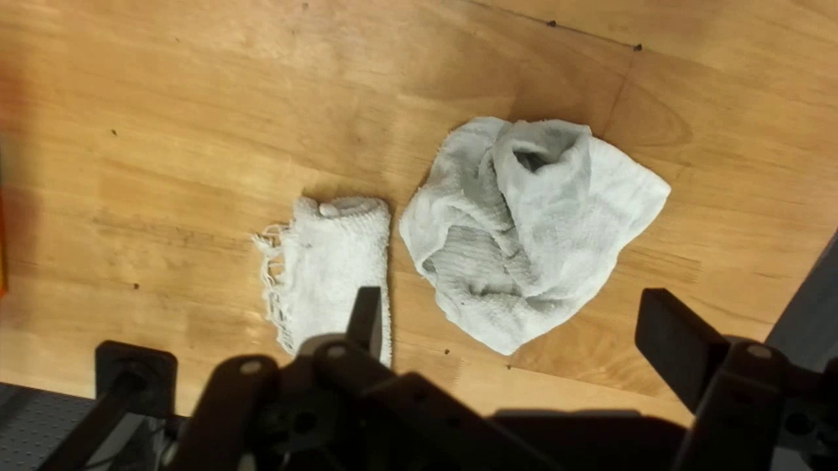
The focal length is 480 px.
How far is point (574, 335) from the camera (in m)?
0.46
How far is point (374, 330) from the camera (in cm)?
13.0
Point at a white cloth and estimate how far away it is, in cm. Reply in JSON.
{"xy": [537, 200], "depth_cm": 31.1}
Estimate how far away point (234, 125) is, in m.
0.38
